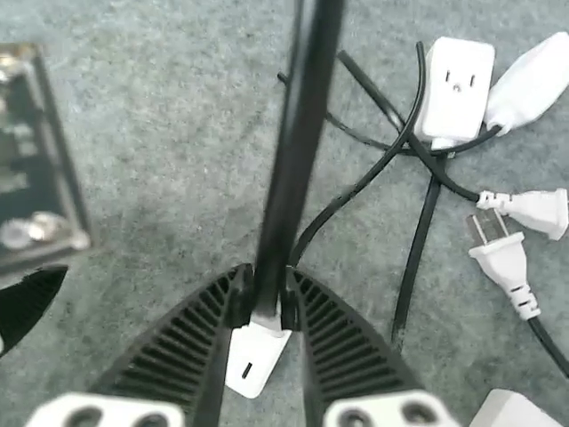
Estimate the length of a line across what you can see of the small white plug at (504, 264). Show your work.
Real span ~ 2.0 cm
Edges: (489, 278), (523, 250)
Apparent span = sqrt((523 - 489)**2 + (278 - 250)**2) = 44 px
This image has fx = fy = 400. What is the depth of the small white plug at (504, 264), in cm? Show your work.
Depth = focal length * real span / apparent span = 400 * 2.0 / 44 = 18.2 cm
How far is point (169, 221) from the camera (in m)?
0.20
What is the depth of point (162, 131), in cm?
21.6
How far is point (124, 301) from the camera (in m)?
0.19
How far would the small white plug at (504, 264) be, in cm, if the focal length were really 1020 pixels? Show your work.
Depth = focal length * real span / apparent span = 1020 * 2.0 / 44 = 46.4 cm
